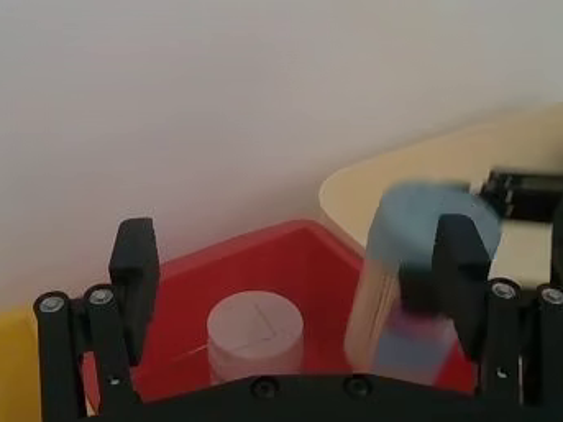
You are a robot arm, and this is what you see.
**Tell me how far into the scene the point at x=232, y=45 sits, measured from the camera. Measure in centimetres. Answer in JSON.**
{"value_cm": 40.1}

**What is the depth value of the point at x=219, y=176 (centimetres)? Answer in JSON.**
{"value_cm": 44.2}

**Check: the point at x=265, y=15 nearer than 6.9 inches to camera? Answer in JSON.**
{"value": false}

